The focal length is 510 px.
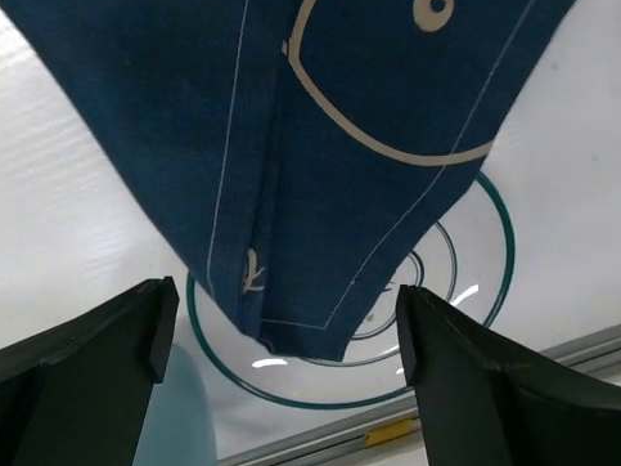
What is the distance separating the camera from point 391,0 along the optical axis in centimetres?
22.0

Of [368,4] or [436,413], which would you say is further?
[368,4]

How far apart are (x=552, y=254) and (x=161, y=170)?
234 millimetres

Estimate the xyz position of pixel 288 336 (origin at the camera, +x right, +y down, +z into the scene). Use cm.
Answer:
(-1.2, 5.9, 28.5)

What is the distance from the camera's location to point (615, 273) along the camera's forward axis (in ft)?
1.064

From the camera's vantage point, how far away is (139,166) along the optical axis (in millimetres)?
215

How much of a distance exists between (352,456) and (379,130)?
255 millimetres

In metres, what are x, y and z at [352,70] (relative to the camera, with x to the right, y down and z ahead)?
(0.019, -0.074, 0.231)

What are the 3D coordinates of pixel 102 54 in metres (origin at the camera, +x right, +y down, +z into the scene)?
(-0.087, -0.075, 0.210)

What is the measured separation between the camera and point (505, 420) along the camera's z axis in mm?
76

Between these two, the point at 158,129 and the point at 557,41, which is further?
the point at 557,41

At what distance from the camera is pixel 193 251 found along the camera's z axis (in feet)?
0.731

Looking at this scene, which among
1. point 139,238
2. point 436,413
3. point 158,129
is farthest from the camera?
point 139,238

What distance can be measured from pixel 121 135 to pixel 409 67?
13.3 centimetres

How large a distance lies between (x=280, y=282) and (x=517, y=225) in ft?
0.461

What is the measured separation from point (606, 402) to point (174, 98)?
19.0cm

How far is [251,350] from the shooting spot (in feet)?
1.008

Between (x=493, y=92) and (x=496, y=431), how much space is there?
0.670ft

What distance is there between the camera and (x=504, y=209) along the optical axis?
0.284m

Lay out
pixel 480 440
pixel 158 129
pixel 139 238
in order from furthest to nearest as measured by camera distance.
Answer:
pixel 139 238, pixel 158 129, pixel 480 440

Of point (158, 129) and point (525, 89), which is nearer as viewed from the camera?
point (158, 129)

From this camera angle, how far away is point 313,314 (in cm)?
28.7

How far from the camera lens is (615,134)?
10.73 inches
